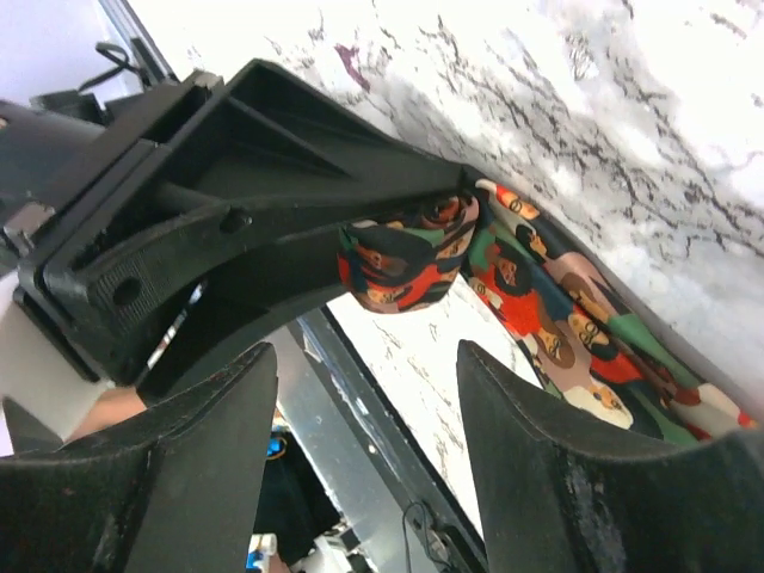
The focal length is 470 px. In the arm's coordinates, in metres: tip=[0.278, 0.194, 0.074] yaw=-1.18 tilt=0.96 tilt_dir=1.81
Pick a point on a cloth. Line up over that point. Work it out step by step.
Cloth: pixel (595, 357)
Spot straight below the gripper: (490, 282)
Offset right in the image ≈ 0.045 m
Offset up in the image ≈ 0.002 m
Image right, in the arm's axes = (cos(yaw), sin(yaw)) = (cos(-1.18), sin(-1.18)) = (0.381, -0.925)
Image up, in the arm's axes = (-sin(yaw), cos(yaw)) = (0.925, 0.381)
Move = offset right · image right + offset up · image up = 0.045 · (0.381, -0.925) + 0.002 · (0.925, 0.381) = (0.019, -0.041) m
Goal = tip + move = (0.278, 0.194) + (0.019, -0.041) = (0.297, 0.153) m
Length of the move = √(0.019² + (-0.041)²) = 0.045 m
Lined up before moving (within 0.02 m)? 0.045 ≥ 0.02, so no
